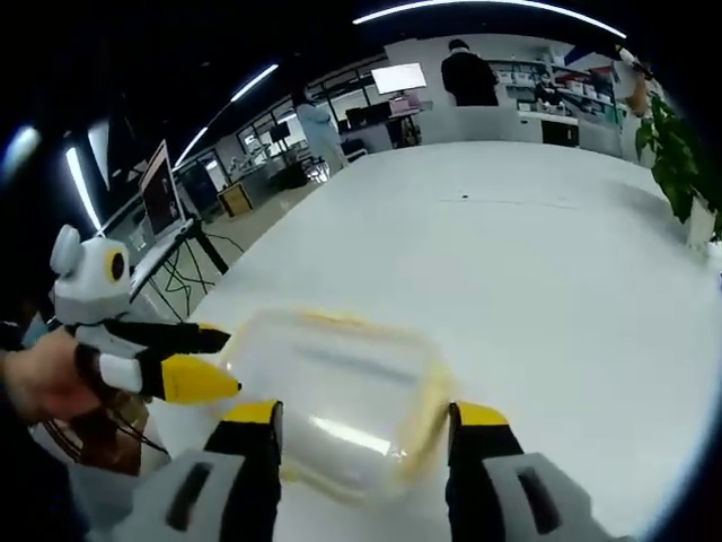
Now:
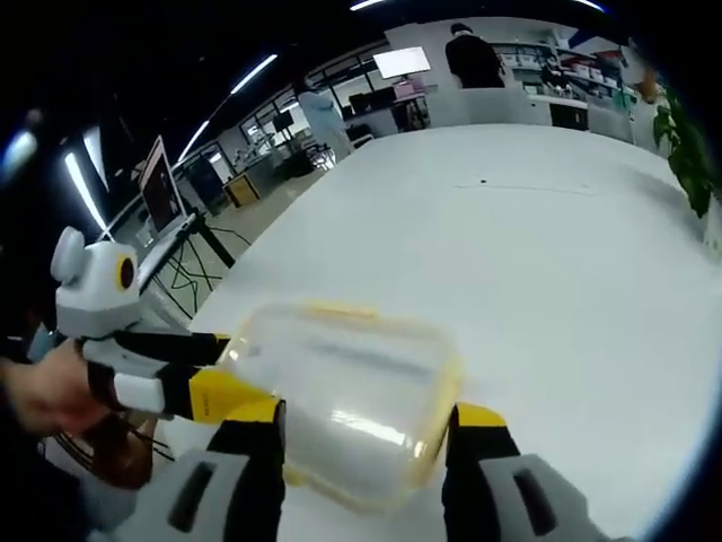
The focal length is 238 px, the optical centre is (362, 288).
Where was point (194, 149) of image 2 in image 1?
[191, 155]
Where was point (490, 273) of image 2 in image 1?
[471, 281]
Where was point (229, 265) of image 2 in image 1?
[223, 272]
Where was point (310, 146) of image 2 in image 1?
[305, 158]
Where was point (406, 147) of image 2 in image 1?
[398, 162]
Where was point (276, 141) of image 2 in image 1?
[272, 152]
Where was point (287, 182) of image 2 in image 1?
[280, 193]
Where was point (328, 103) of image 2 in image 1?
[325, 116]
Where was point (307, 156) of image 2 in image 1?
[302, 168]
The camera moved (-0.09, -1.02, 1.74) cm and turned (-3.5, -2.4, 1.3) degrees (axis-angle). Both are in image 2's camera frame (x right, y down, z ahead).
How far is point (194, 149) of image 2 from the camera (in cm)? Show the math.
Same point in image 1: (191, 155)
Lens distortion: too large to triangulate
Depth ≈ 379.1 cm
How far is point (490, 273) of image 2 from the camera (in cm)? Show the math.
Same point in image 1: (471, 281)
Lens distortion: too large to triangulate
Depth ≈ 22.1 cm
